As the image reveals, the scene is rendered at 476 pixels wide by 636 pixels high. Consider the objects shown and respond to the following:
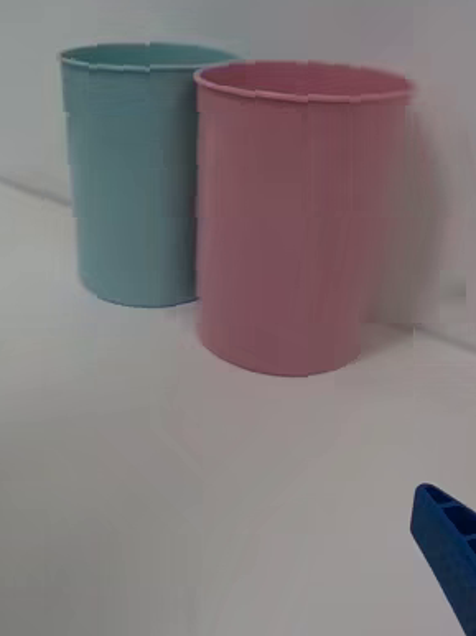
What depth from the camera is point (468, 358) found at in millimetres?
590

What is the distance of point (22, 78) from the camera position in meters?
0.83

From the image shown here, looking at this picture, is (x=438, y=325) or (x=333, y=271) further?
(x=438, y=325)

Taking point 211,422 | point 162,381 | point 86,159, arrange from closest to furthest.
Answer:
point 211,422 → point 162,381 → point 86,159

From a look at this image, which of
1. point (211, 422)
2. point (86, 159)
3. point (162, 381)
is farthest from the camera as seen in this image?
point (86, 159)

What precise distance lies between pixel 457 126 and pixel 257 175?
18.4 centimetres

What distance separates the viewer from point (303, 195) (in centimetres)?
47.1

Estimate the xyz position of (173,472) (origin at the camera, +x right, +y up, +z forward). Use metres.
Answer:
(-0.043, -0.104, 0.433)

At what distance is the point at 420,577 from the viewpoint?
375mm

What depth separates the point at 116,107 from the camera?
0.54 meters

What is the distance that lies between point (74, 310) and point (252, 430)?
237mm

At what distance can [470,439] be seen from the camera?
488 millimetres

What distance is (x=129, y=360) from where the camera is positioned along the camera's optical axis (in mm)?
548

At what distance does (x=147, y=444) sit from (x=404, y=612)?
0.20 m

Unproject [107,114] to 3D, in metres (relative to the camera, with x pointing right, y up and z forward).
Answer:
(-0.110, 0.172, 0.541)

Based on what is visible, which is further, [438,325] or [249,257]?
[438,325]

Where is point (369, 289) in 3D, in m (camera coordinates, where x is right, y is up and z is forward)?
(0.107, 0.024, 0.549)

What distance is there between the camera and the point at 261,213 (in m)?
0.48

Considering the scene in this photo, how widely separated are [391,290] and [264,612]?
14.23 inches

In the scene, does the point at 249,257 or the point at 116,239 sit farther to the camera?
the point at 116,239

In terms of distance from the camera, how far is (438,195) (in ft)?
1.87

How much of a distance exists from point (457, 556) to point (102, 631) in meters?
0.26

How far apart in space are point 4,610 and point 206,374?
0.25 metres
